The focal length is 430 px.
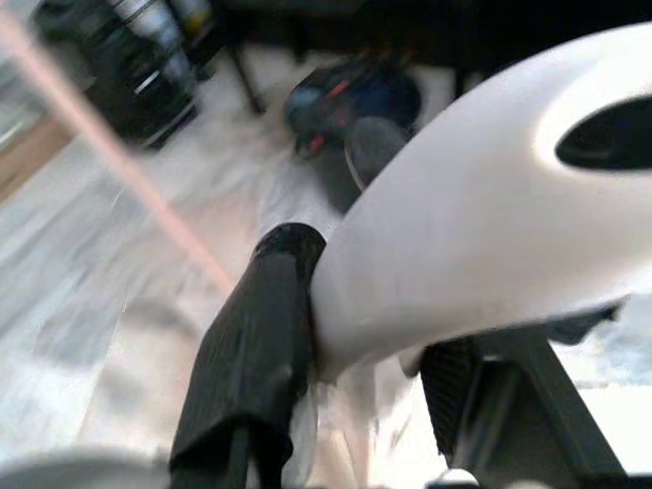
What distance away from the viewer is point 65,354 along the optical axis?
907 mm

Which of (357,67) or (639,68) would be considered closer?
(639,68)

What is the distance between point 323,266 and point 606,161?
0.050 meters

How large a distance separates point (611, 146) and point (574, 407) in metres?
0.043

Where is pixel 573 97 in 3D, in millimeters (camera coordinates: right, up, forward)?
(38, 23, 65)

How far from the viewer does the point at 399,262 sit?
0.077 m

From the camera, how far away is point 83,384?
868 mm

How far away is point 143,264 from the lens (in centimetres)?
98.4

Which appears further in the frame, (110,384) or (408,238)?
(110,384)

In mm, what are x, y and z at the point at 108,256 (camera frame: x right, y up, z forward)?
(-524, -27, 1023)

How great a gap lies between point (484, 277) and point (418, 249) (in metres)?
0.012

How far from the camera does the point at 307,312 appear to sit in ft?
0.226

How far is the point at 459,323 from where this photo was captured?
74 mm

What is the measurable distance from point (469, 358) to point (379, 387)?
1.7cm

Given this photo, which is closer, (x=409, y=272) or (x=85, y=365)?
(x=409, y=272)

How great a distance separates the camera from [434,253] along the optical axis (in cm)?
7.4

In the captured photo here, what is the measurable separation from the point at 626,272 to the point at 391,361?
0.038m

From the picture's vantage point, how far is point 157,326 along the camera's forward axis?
0.896 metres

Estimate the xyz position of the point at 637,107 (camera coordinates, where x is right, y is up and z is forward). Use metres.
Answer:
(0.046, 0.020, 0.062)

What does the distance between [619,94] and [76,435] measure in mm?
1002

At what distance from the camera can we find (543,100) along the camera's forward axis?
66mm
